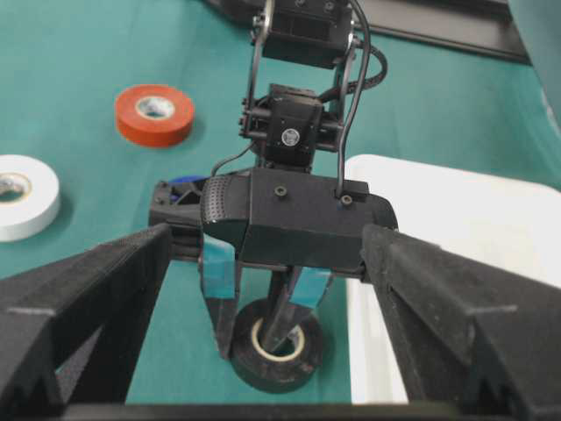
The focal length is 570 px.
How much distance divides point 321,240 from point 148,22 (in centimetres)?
49.5

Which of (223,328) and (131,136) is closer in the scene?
(223,328)

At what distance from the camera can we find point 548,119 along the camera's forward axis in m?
0.70

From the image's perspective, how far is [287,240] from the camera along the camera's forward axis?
269mm

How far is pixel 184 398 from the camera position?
1.209ft

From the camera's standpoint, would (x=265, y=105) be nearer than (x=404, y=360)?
No

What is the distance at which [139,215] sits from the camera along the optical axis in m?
0.47

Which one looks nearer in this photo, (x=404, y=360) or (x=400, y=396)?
(x=404, y=360)

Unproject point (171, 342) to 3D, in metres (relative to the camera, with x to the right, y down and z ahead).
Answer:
(-0.073, 0.086, 0.394)

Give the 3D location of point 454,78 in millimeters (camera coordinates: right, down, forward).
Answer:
(226, -178, 724)

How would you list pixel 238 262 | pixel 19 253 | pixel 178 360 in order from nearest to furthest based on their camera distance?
pixel 238 262, pixel 178 360, pixel 19 253

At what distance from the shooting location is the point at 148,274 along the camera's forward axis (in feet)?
0.44

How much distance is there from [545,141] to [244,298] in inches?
17.25

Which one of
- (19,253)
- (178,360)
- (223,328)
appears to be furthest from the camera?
(19,253)

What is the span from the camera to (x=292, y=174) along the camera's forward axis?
28.1cm

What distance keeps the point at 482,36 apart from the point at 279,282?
628 millimetres

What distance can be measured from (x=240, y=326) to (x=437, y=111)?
40.1 centimetres

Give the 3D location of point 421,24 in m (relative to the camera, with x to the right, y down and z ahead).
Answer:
(0.201, -0.271, 0.793)

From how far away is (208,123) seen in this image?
0.56 m

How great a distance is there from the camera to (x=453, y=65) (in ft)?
2.45

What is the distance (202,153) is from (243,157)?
3.8 centimetres

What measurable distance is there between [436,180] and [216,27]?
340 mm

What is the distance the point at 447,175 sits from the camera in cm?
51.6
